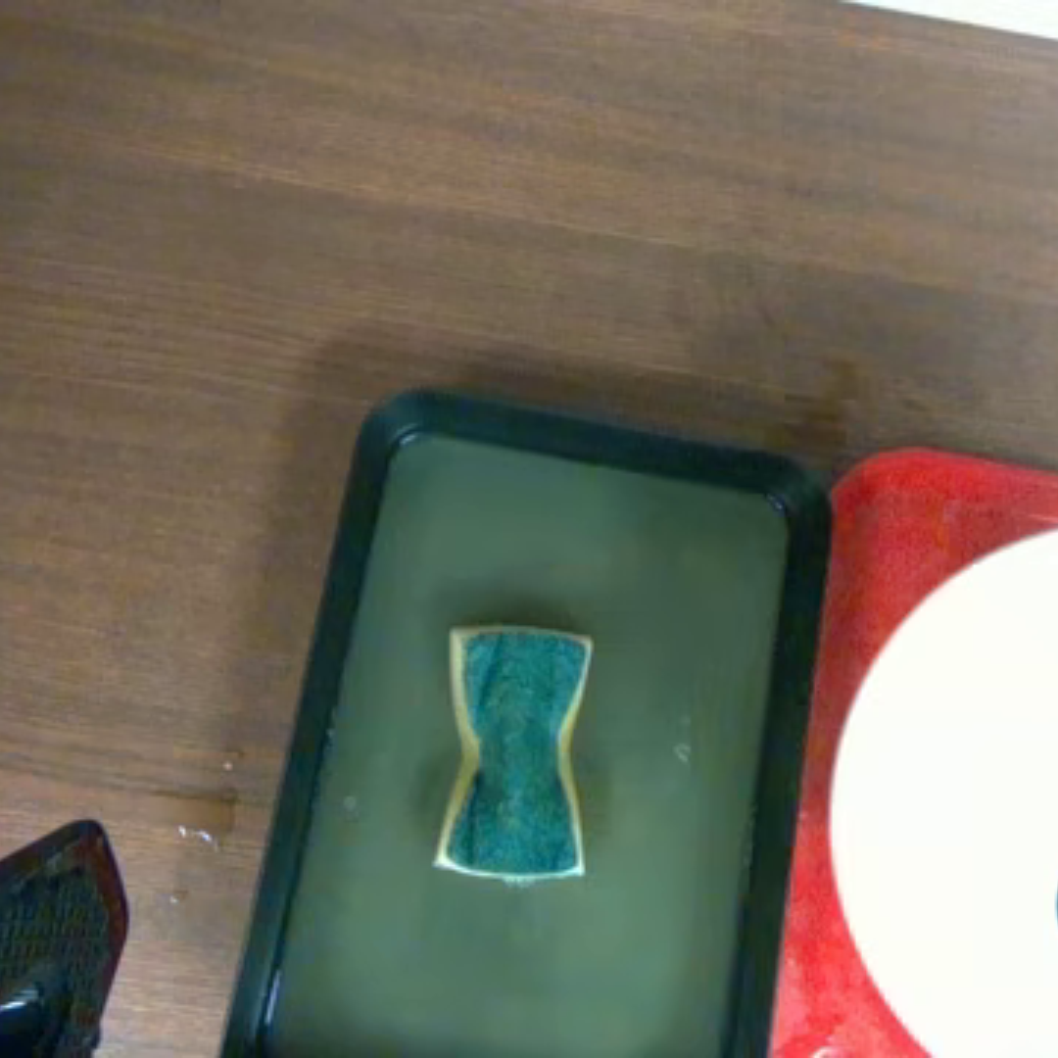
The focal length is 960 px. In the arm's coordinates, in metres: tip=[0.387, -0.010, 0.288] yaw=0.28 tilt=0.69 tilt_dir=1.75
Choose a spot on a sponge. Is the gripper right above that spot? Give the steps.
Sponge: at (521, 665)
Going straight down, the gripper lands at: (537, 784)
Gap right in the picture ≈ -0.007 m
Gap up in the picture ≈ 0.044 m
Picture right, in the arm's axes = (cos(yaw), sin(yaw)) = (cos(0.28), sin(0.28)) = (0.961, 0.276)
Picture up, in the arm's axes = (-sin(yaw), cos(yaw)) = (-0.276, 0.961)
Move = gap right * picture right + gap up * picture up = -0.007 * (0.961, 0.276) + 0.044 * (-0.276, 0.961) = (-0.019, 0.040) m
Goal = tip + move = (0.387, -0.010) + (-0.019, 0.040) = (0.368, 0.030) m
Distance to move = sqrt((-0.019)^2 + 0.040^2) = 0.044 m
Lined up (within 0.02 m)? 0.044 >= 0.02, so no
